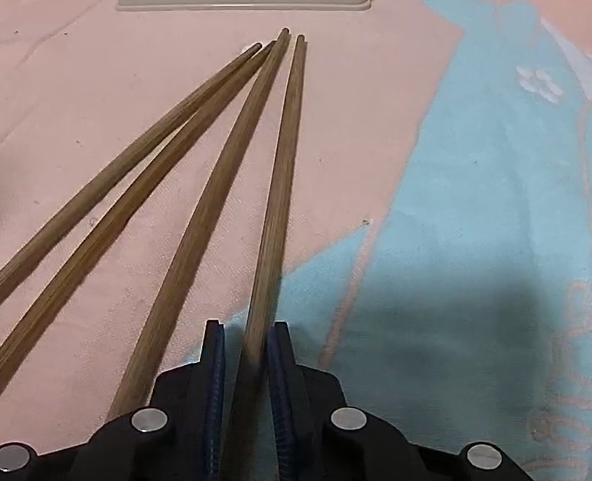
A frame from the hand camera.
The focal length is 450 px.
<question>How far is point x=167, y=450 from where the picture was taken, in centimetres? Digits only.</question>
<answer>7.3</answer>
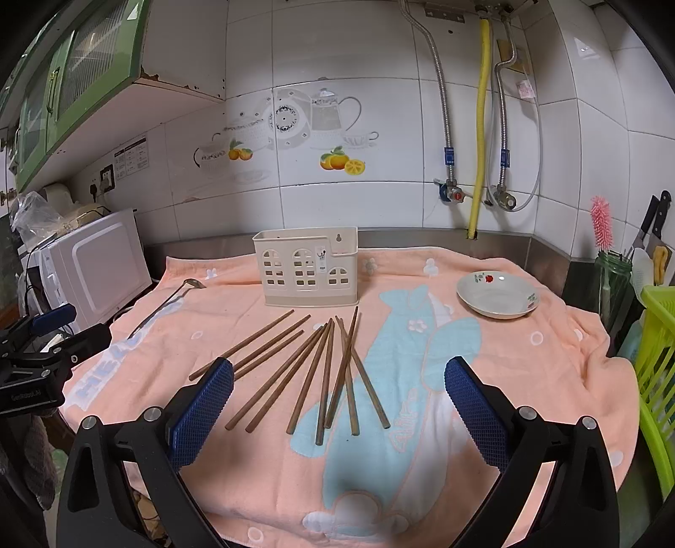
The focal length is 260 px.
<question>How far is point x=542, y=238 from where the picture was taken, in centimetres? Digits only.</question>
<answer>50.8</answer>
